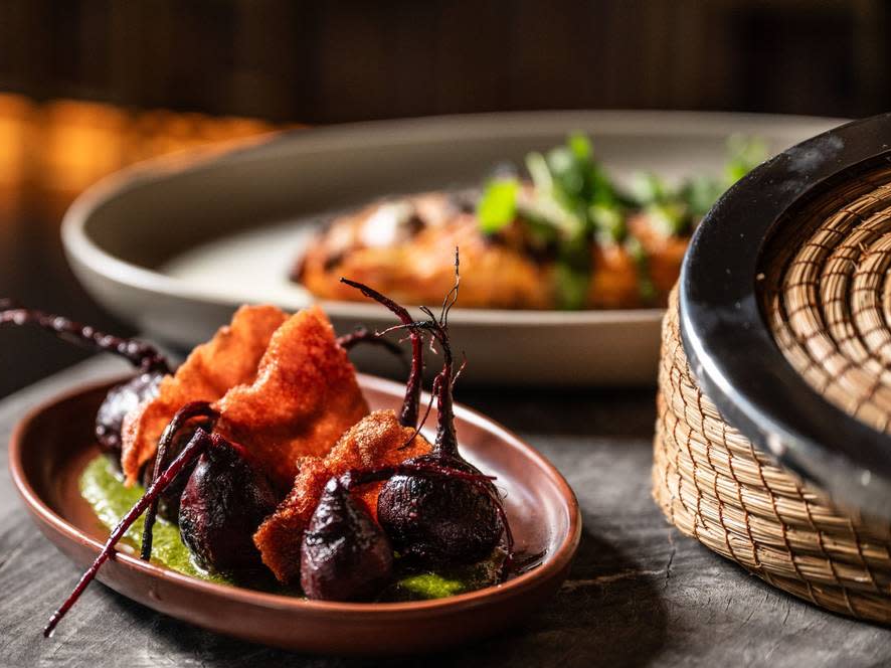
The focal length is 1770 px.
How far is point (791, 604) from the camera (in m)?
0.42
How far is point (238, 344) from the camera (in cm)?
44.1
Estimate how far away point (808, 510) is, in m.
0.40
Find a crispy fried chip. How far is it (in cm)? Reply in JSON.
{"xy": [294, 397], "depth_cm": 42.5}
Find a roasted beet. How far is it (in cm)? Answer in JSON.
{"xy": [436, 496], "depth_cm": 39.7}
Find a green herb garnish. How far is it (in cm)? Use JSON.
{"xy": [602, 208], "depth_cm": 63.0}
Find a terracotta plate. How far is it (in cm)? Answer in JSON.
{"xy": [299, 618], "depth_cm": 37.7}
